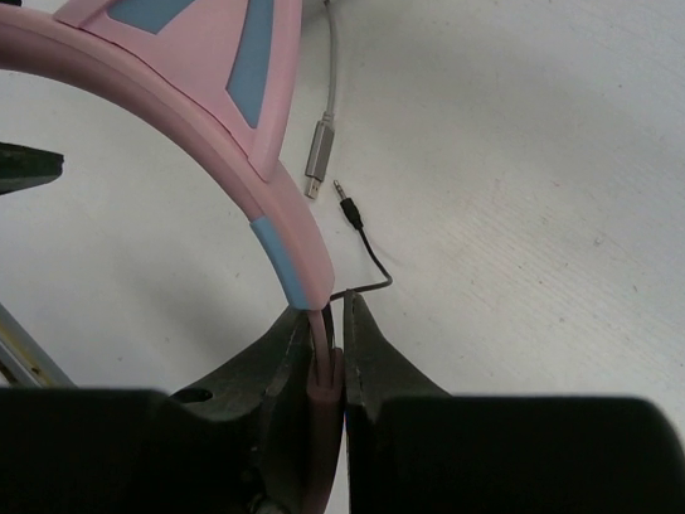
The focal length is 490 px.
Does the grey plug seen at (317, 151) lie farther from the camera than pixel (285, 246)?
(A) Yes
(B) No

A

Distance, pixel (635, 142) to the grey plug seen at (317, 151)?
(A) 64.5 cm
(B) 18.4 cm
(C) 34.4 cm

B

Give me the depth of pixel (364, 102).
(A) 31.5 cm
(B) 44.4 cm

A

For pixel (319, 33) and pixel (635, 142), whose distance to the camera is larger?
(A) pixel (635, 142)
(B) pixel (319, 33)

B

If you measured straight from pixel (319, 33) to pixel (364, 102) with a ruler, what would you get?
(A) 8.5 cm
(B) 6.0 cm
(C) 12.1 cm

B

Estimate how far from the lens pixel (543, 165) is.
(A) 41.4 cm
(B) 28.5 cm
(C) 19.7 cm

B

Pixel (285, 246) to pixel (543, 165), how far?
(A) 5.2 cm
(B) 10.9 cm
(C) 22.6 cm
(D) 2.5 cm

C

